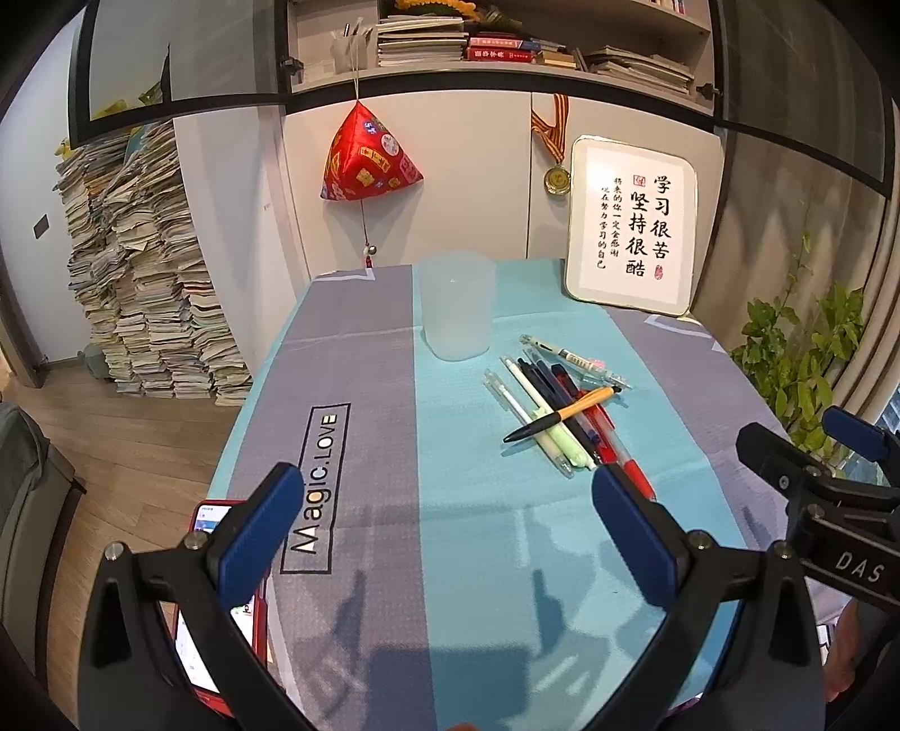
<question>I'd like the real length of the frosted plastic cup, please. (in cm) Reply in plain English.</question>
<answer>Probably 11.2 centimetres.</answer>
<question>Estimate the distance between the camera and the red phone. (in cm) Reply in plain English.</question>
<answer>14.9 centimetres, roughly.</answer>
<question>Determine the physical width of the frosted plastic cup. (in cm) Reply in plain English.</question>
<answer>My estimate is 7.1 centimetres.</answer>
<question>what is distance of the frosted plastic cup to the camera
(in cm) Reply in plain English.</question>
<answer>It's about 29.9 centimetres away.</answer>
